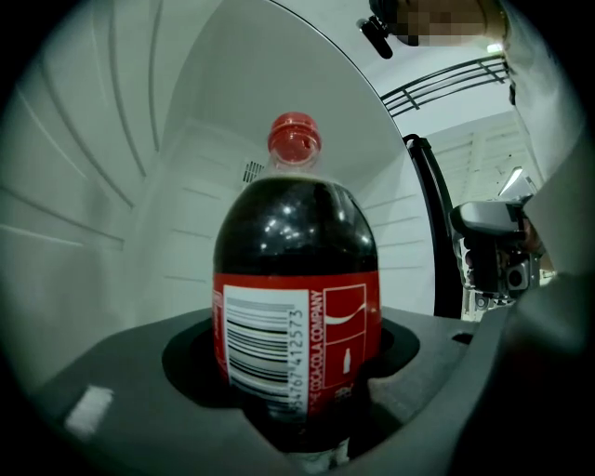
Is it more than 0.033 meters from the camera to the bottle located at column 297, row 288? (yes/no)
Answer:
yes
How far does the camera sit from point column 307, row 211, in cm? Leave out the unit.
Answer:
6.1
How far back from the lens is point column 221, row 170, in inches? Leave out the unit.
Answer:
7.9
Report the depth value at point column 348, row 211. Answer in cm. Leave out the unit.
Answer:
6.8
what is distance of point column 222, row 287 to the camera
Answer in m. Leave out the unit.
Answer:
0.060
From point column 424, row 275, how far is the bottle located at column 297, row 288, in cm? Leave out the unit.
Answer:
23.5
